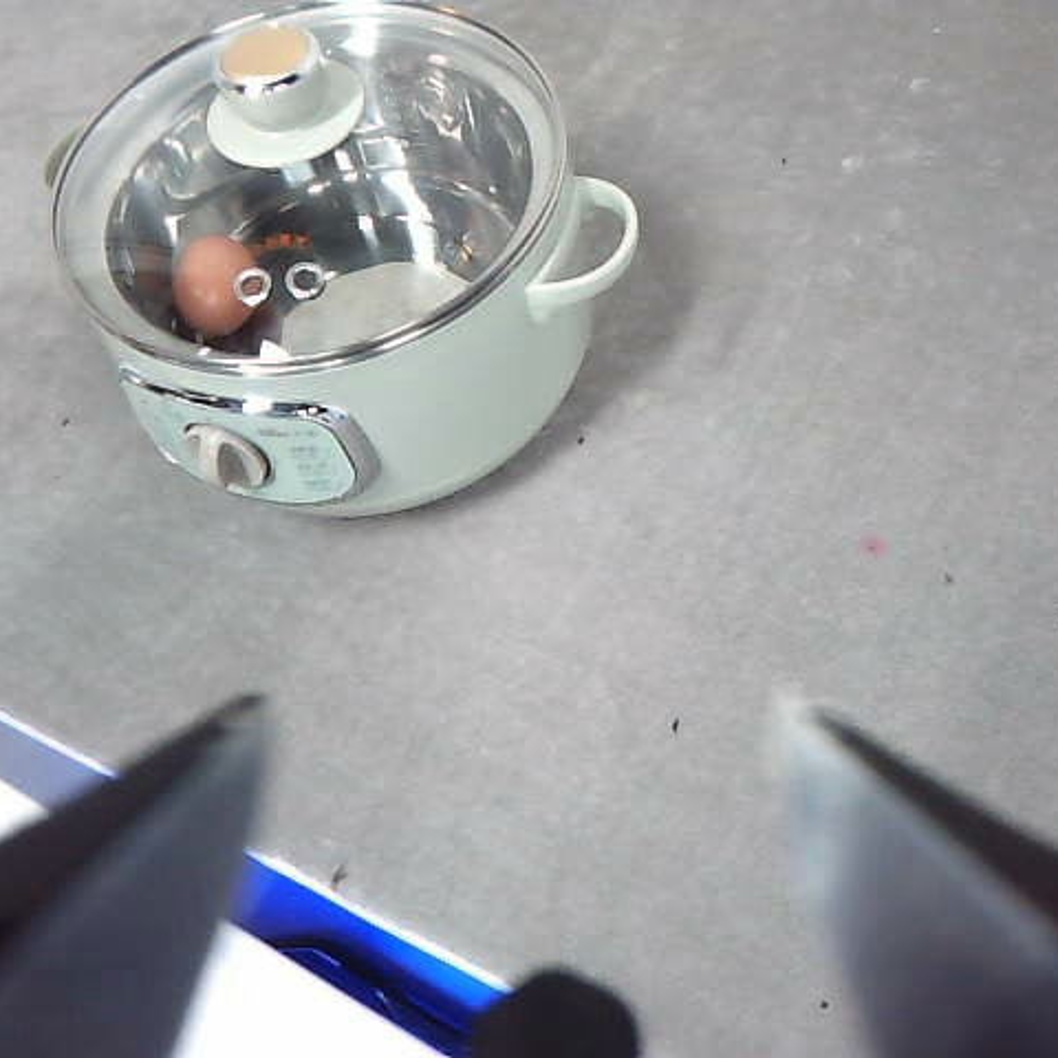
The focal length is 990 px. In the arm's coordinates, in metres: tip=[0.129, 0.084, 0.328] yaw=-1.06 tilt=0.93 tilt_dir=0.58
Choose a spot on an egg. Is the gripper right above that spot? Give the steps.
Egg: pixel (212, 285)
Spot straight below the gripper: (608, 1026)
Offset right in the image ≈ -0.184 m
Offset up in the image ≈ 0.321 m
Image right, in the arm's axes = (cos(yaw), sin(yaw)) = (cos(-1.06), sin(-1.06)) = (0.489, -0.872)
Image up, in the arm's axes = (-sin(yaw), cos(yaw)) = (0.872, 0.489)
Move = offset right * image right + offset up * image up = -0.184 * (0.489, -0.872) + 0.321 * (0.872, 0.489) = (0.190, 0.317) m
Goal = tip + move = (0.129, 0.084) + (0.190, 0.317) = (0.319, 0.401) m
Distance to move = sqrt(0.190^2 + 0.317^2) = 0.370 m
Lined up (within 0.02 m)? 0.370 >= 0.02, so no
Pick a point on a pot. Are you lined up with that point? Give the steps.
Pot: pixel (417, 422)
Spot straight below the gripper: (608, 1026)
Offset right in the image ≈ -0.075 m
Offset up in the image ≈ 0.231 m
Image right, in the arm's axes = (cos(yaw), sin(yaw)) = (cos(-1.06), sin(-1.06)) = (0.489, -0.872)
Image up, in the arm's axes = (-sin(yaw), cos(yaw)) = (0.872, 0.489)
Move = offset right * image right + offset up * image up = -0.075 * (0.489, -0.872) + 0.231 * (0.872, 0.489) = (0.165, 0.178) m
Goal = tip + move = (0.129, 0.084) + (0.165, 0.178) = (0.294, 0.262) m
Distance to move = sqrt(0.165^2 + 0.178^2) = 0.243 m
Lined up (within 0.02 m)? 0.243 >= 0.02, so no
